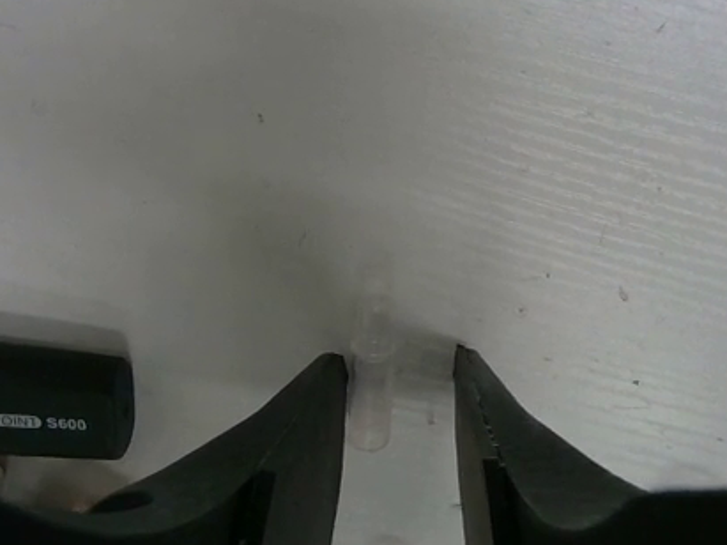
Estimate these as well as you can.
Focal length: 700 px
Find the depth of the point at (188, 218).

14.3 cm.

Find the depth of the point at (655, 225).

13.4 cm.

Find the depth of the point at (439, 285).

14.3 cm.

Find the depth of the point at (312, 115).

13.3 cm.

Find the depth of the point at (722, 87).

12.4 cm.

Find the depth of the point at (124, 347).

15.5 cm.

